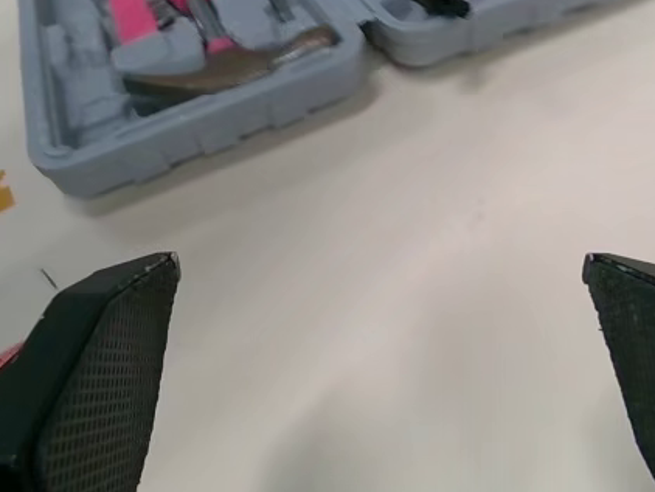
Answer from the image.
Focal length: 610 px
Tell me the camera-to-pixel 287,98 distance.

Around 20.5 cm

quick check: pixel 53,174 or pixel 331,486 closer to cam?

Pixel 331,486

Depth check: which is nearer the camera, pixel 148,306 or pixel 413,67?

Pixel 148,306

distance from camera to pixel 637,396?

Around 8.8 cm

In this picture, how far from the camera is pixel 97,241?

Around 19.5 cm

